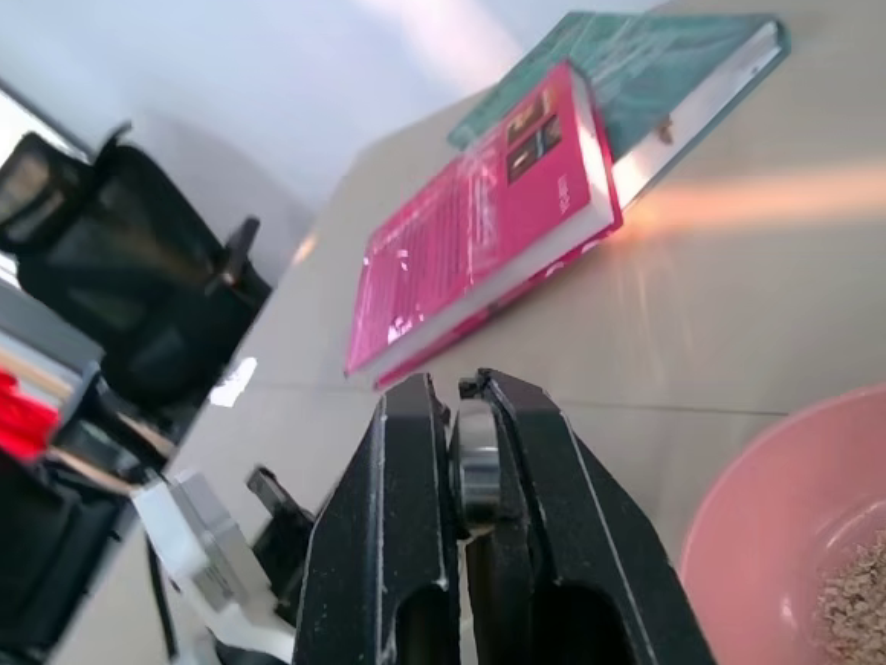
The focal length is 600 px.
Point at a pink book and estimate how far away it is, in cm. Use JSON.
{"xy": [524, 202], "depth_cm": 37.2}
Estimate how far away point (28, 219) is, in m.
1.24
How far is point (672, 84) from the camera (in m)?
0.38
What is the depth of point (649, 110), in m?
0.38
